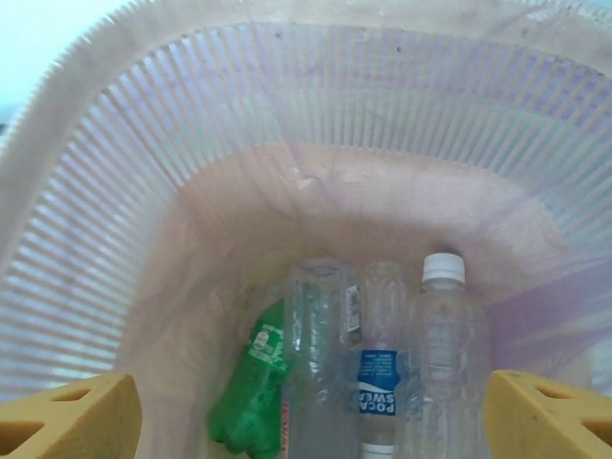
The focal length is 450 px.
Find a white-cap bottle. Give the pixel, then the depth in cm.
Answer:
(442, 323), 30.2 cm

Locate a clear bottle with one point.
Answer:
[314, 346]

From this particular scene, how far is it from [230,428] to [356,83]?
0.870ft

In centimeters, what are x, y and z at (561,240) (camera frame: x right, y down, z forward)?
(13.4, 0.6, 23.1)

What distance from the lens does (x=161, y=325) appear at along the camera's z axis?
0.850 ft

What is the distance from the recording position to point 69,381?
183 mm

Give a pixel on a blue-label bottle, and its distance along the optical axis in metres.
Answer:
[380, 374], 0.333 metres

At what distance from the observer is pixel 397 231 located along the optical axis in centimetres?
32.9

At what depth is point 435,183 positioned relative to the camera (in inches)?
10.46

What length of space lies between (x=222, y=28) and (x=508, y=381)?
16.7cm

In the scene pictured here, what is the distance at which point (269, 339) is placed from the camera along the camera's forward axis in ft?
1.15

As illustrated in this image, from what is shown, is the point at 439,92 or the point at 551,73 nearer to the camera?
the point at 551,73

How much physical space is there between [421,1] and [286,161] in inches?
4.79

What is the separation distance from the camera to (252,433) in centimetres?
33.3

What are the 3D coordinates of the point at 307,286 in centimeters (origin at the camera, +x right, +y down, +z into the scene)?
(0.1, 3.9, 31.1)

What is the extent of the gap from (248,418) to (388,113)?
0.24 m

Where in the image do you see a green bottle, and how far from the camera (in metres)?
[246, 397], 0.343 metres

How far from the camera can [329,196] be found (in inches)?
11.75

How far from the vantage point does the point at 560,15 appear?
15.9cm

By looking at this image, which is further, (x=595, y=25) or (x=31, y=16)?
(x=31, y=16)

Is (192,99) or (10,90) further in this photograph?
(10,90)
